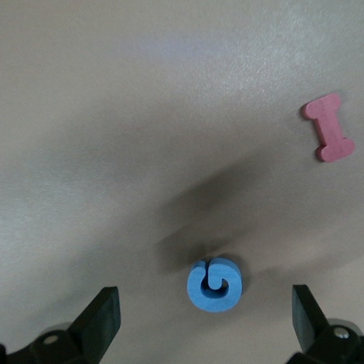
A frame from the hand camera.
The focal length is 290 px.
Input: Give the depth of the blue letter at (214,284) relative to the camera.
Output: 0.170 m
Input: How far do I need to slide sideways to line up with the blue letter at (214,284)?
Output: Right by 0.004 m
